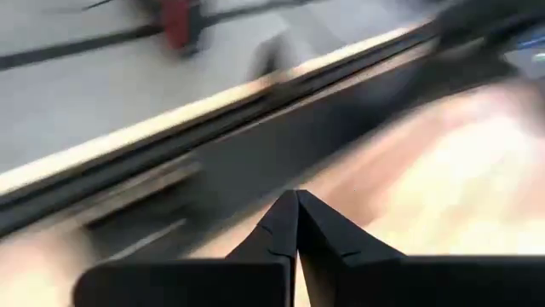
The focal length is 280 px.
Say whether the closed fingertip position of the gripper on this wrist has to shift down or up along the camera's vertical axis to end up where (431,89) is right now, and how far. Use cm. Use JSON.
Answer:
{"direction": "up", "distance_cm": 7.7}

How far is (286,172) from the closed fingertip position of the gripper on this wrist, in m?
0.129

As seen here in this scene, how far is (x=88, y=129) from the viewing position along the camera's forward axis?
94.3 centimetres

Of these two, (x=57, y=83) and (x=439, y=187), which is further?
(x=57, y=83)

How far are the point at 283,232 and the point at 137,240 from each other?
0.154 m

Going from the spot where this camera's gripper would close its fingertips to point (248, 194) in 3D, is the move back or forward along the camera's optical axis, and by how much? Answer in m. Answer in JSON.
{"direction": "forward", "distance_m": 0.112}

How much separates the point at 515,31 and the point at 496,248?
0.201 m

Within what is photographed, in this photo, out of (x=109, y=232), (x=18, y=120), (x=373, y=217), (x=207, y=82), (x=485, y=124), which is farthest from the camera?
(x=207, y=82)

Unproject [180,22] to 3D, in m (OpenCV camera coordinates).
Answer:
(-0.397, -0.563, 1.158)

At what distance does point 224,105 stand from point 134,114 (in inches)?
35.49

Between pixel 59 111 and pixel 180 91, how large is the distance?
41.8 cm

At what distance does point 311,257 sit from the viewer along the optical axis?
8.1cm

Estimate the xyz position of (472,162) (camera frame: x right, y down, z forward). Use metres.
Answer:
(0.232, 0.008, 0.320)

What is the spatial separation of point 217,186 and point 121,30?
1281 mm

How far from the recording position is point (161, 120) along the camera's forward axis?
0.753 feet

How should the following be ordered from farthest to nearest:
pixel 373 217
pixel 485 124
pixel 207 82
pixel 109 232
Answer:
1. pixel 207 82
2. pixel 485 124
3. pixel 373 217
4. pixel 109 232

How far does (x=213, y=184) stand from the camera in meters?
0.217

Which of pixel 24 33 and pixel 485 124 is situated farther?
pixel 24 33

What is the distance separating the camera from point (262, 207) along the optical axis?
0.221 metres

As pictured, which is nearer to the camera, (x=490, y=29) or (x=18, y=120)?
(x=490, y=29)

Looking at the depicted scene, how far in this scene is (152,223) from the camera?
0.631ft

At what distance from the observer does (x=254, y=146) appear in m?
0.241

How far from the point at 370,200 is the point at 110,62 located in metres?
1.197

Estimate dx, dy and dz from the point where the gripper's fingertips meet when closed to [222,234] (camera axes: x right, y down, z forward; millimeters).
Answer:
(-49, 39, 94)

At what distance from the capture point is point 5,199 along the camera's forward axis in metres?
0.171

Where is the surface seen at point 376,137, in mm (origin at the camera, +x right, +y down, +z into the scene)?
(109, -20, 295)

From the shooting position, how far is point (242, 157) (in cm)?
23.4
